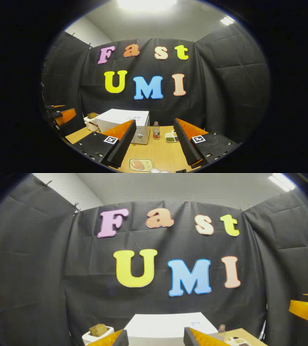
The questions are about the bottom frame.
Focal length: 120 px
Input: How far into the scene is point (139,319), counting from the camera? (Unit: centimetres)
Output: The camera is 60.1 cm from point (139,319).
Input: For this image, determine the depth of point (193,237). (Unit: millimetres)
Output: Around 1021 mm.
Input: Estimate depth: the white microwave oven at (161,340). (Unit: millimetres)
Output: Looks like 383 mm.
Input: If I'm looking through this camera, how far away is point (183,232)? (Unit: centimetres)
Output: Approximately 102.9 cm.
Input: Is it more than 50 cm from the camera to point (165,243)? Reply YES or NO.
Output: YES
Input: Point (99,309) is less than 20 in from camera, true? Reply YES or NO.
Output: NO
